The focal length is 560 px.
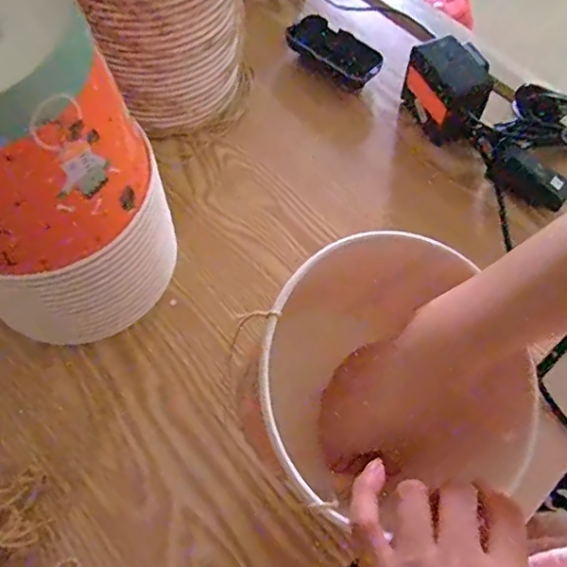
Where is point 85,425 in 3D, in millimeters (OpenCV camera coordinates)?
(-148, 106, 420)

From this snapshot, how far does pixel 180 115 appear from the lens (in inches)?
21.58

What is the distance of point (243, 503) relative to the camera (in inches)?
15.92

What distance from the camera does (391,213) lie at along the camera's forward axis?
1.725 ft

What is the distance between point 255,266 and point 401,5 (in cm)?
44.7

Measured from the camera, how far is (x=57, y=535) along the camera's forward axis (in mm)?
380

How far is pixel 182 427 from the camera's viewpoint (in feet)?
1.394

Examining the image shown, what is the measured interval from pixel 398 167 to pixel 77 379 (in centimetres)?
35.2

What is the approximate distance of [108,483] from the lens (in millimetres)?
400

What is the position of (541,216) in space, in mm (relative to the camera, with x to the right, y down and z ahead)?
(243, -63, 520)

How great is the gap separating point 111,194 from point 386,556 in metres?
0.255

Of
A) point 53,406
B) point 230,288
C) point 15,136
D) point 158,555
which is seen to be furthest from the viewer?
point 230,288

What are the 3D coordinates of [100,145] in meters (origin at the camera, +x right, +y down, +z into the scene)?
(-0.107, -0.081, 0.325)

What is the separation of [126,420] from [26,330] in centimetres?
11.1

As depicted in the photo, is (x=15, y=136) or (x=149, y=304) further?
(x=149, y=304)

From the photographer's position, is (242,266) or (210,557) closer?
(210,557)

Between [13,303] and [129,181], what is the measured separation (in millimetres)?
157

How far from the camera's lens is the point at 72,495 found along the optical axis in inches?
15.48

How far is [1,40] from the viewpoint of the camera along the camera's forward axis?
0.284 metres

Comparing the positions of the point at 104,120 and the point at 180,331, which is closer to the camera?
the point at 104,120

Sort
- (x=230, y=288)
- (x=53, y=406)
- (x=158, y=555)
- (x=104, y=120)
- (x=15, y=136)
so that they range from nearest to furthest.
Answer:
(x=15, y=136) → (x=104, y=120) → (x=158, y=555) → (x=53, y=406) → (x=230, y=288)

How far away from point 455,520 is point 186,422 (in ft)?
0.747

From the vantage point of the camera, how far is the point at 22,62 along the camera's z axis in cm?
27.6
